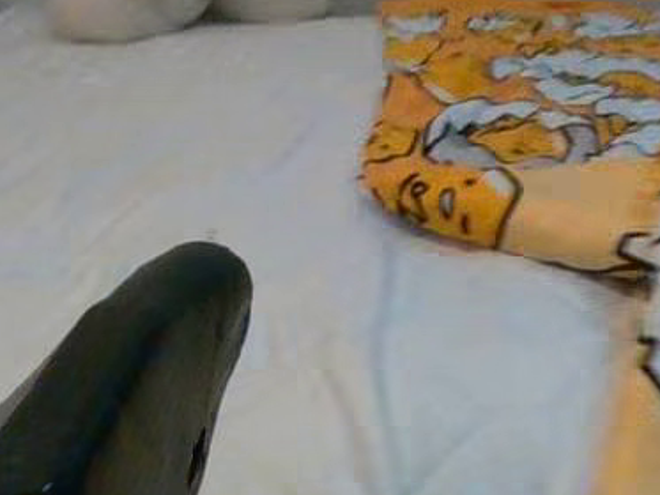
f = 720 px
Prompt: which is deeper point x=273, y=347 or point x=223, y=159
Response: Point x=223, y=159.

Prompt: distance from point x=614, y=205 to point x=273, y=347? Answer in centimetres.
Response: 24.3 cm.

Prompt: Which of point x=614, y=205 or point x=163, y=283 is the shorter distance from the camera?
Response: Point x=163, y=283.

